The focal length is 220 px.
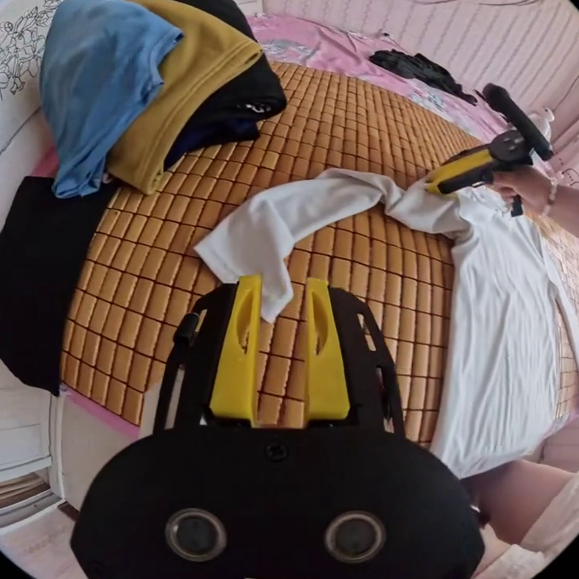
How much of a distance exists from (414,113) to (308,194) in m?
0.612

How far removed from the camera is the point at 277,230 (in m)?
0.301

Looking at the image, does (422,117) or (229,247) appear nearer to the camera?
(229,247)

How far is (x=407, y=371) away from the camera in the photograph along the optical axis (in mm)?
290

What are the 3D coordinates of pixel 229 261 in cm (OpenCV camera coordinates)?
(-8.2, -3.8, 29.9)

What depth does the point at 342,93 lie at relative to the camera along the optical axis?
495 millimetres

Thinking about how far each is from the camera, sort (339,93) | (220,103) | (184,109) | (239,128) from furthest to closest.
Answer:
(339,93) → (239,128) → (220,103) → (184,109)

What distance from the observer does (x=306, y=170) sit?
373 millimetres

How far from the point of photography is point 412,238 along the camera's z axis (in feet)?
1.170

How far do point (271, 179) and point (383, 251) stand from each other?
222 mm

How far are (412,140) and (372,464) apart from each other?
26.57 inches

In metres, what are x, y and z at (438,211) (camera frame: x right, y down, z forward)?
(0.278, -0.141, 0.348)

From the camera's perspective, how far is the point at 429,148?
468 millimetres

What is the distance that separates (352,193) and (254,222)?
0.175 meters

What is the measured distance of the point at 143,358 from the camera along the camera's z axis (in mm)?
253

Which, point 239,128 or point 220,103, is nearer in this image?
point 220,103

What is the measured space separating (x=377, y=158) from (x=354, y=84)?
0.413 meters

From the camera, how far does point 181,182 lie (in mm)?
332

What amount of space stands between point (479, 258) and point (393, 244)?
22.9cm

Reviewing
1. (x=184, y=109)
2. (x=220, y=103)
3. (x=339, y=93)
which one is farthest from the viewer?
(x=339, y=93)

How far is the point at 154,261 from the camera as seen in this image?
0.290 metres

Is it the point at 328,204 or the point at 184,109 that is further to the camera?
the point at 328,204

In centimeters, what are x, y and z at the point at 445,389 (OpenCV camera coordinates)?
(24.5, 16.0, 28.6)
